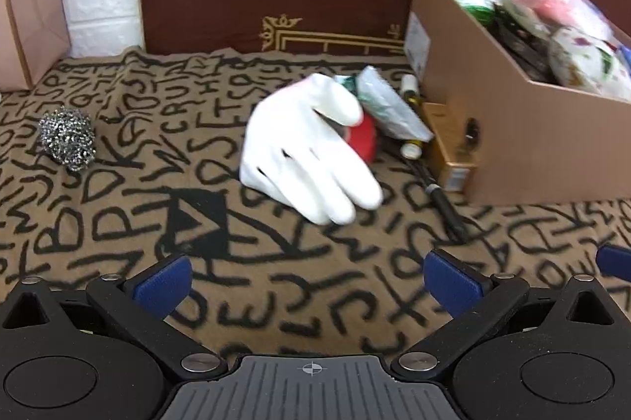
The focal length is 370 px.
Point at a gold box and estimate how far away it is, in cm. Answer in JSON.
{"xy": [451, 148], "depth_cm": 27.8}
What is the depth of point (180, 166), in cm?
27.3
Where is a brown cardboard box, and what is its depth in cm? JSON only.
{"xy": [537, 132], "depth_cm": 21.9}
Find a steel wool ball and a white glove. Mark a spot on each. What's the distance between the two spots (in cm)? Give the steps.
Steel wool ball: pixel (67, 137), depth ≈ 24.4 cm
White glove: pixel (313, 148), depth ≈ 25.7 cm
Offset in the image plane ≈ 19.2 cm
Depth offset = 25.7 - 24.4 = 1.3 cm
Distance = √(offset in the image plane² + depth offset²) = √(19.2² + 1.3²) = 19.2 cm
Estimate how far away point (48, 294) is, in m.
0.07
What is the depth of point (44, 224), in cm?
22.1
